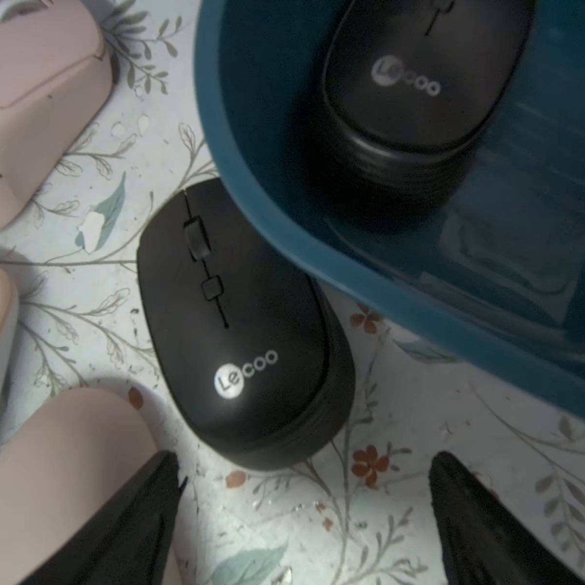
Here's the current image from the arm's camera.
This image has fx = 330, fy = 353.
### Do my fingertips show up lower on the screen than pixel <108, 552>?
no

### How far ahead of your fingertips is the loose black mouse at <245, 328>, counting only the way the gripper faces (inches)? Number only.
0.8

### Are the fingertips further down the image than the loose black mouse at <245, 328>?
yes

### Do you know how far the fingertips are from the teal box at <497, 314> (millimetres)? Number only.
84

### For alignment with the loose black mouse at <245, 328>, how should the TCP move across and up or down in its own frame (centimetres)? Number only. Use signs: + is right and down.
(-1.8, -3.3)

